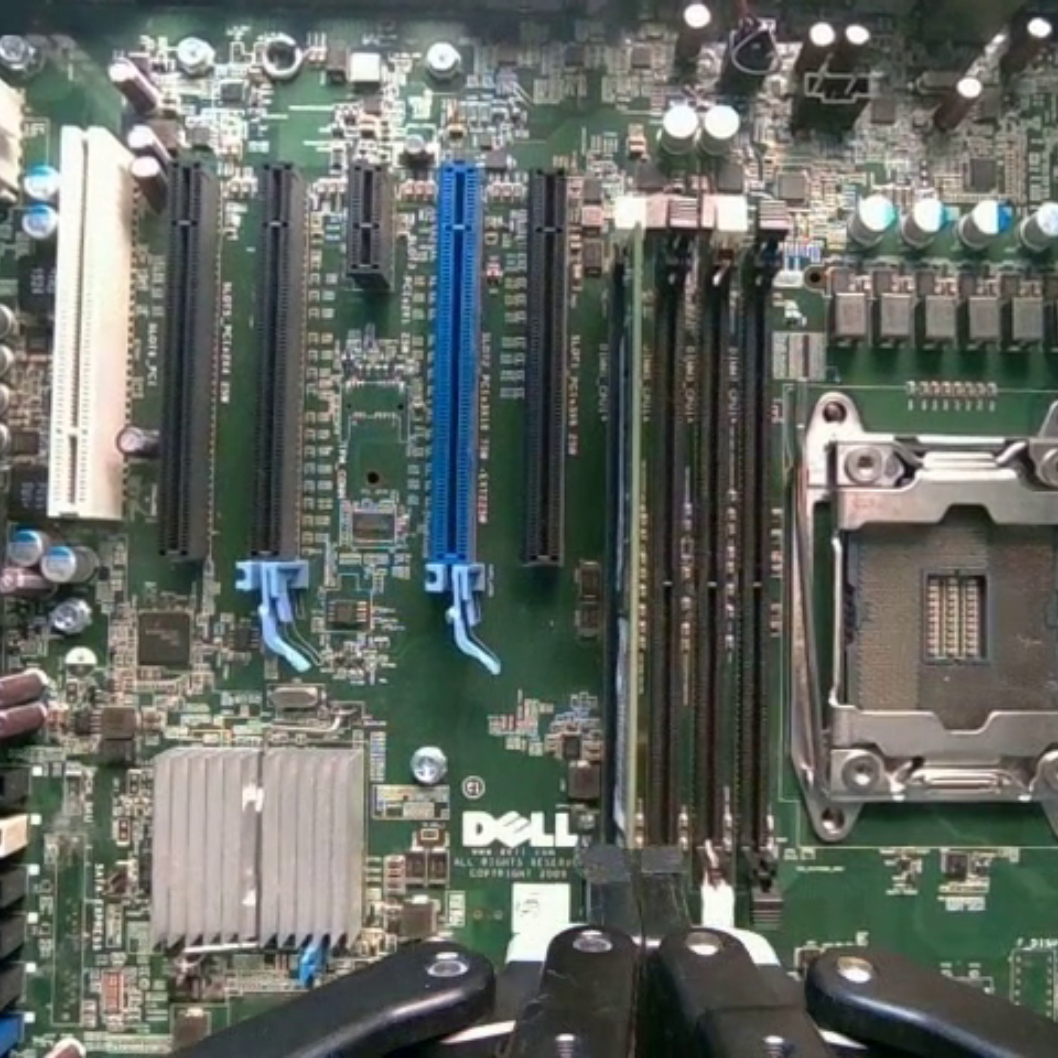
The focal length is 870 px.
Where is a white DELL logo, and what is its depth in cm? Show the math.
Location: (508, 829)
Opposite edges: (461, 830), (569, 830)
Size in the image = 569 - 461 = 108 px
Real size ≈ 2.5 cm
Distance = focal length * real size / size in the image = 870 * 2.5 / 108 = 20.1 cm
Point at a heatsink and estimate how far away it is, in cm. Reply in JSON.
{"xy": [256, 843], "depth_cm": 19.3}
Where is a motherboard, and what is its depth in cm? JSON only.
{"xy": [395, 730], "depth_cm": 20.2}
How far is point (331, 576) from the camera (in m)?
0.203
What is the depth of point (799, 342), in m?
0.206
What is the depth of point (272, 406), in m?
0.196
